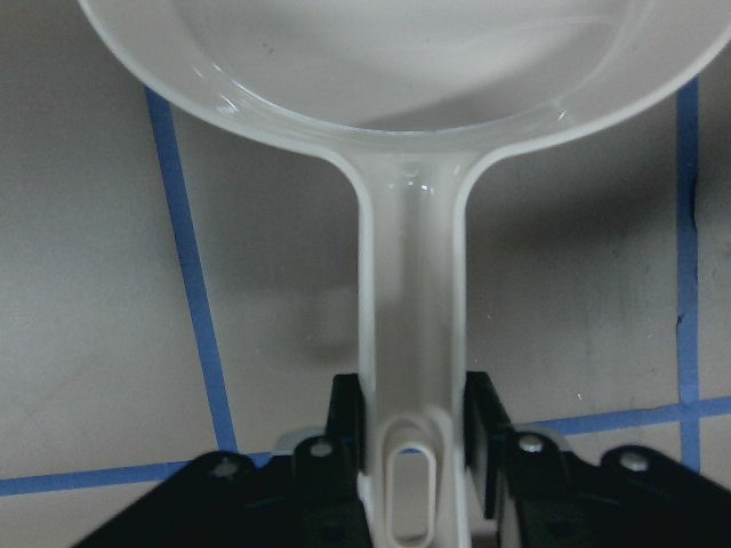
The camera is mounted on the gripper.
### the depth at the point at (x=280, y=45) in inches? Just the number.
8.2

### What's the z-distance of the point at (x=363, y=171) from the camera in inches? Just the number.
6.2

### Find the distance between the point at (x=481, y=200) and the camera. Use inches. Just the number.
9.9

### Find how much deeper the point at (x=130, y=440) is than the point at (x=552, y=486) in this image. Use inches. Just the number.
7.3

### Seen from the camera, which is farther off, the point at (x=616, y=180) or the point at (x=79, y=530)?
point at (x=79, y=530)

